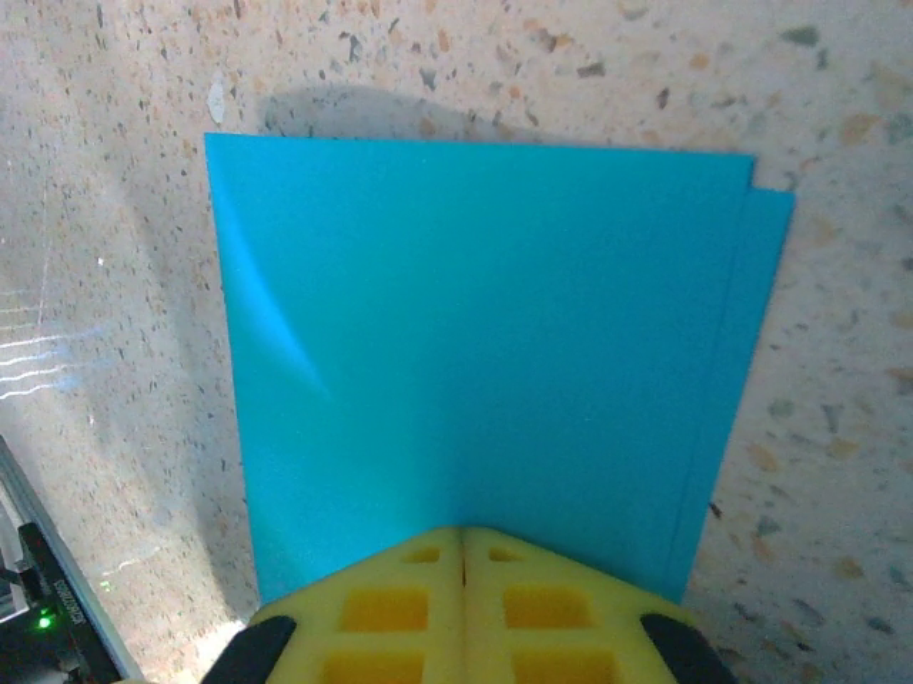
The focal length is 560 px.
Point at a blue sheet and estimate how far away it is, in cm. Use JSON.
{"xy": [495, 335], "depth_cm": 7.7}
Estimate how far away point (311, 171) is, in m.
0.095
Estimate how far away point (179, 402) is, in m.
0.169
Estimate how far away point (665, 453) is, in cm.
6.6
